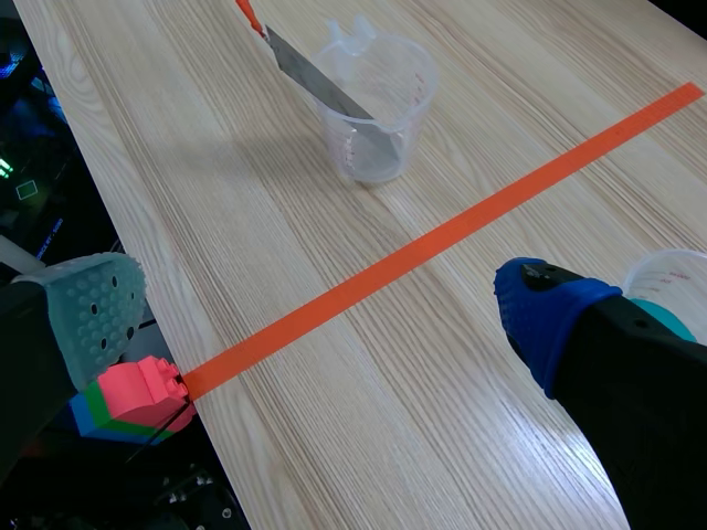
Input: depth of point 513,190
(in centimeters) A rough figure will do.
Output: 37cm.
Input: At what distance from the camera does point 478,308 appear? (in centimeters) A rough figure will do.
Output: 33cm.
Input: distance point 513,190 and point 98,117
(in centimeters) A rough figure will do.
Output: 40cm.
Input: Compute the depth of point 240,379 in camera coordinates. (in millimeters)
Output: 308mm.
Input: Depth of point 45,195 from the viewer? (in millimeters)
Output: 971mm.
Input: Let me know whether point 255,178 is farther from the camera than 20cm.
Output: Yes.
